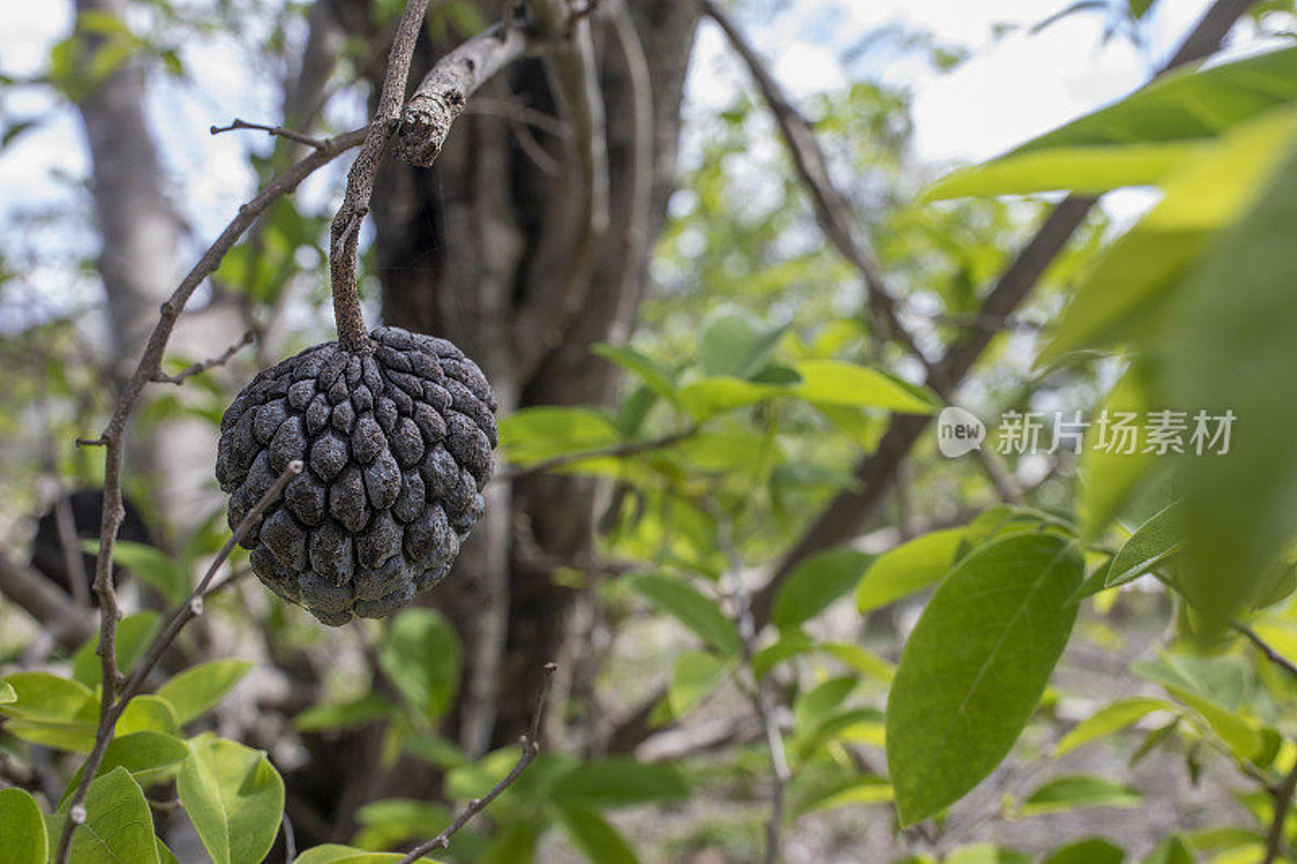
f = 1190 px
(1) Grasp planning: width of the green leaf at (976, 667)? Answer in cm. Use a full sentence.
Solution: Side to side, the width of the green leaf at (976, 667) is about 4.1 cm.
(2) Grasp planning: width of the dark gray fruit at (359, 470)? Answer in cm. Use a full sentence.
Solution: Side to side, the width of the dark gray fruit at (359, 470) is about 7.8 cm.
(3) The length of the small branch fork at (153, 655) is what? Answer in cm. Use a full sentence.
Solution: The object referred to as the small branch fork at (153, 655) is roughly 12.1 cm long.
